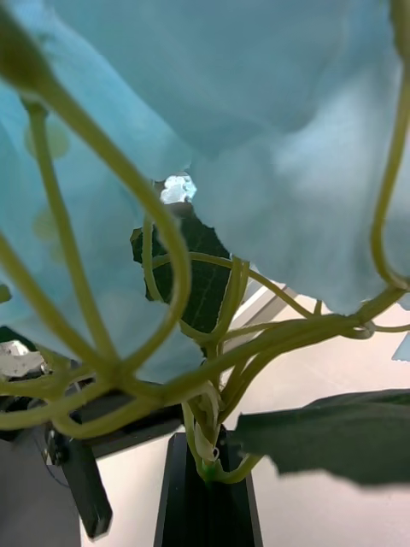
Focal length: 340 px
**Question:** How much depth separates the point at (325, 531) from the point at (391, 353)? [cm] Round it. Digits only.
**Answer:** 6

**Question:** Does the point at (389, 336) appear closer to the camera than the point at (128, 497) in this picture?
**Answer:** yes

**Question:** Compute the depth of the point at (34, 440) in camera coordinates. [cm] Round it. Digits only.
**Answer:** 203

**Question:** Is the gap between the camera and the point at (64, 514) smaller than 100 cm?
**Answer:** no

